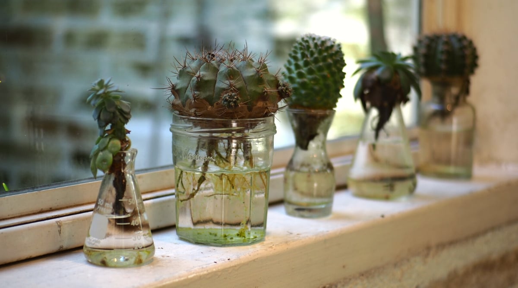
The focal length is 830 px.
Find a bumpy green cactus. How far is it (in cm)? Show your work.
Position in the image: (225, 85)
Opposite edges: (168, 83), (290, 88)
Size in pixels = √((290 − 168)² + (88 − 83)²) = 122 px
Physical size ≈ 9.1 cm
Distance = focal length × physical size / size in pixels = 830 × 9.1 / 122 = 61.9 cm
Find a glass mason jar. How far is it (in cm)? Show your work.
Position in the image: (222, 178)
Opposite edges: (221, 245), (223, 119)
Size in pixels = √((223 − 221)² + (245 − 119)²) = 126 px
Physical size ≈ 9.7 cm
Distance = focal length × physical size / size in pixels = 830 × 9.7 / 126 = 63.9 cm
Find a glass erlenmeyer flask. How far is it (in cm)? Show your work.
Position in the image: (119, 219)
Opposite edges: (118, 266), (122, 152)
Size in pixels = √((122 − 118)² + (266 − 152)²) = 114 px
Physical size ≈ 8.2 cm
Distance = focal length × physical size / size in pixels = 830 × 8.2 / 114 = 59.7 cm
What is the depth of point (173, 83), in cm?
64.2
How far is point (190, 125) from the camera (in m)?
0.635
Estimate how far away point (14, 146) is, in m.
0.645
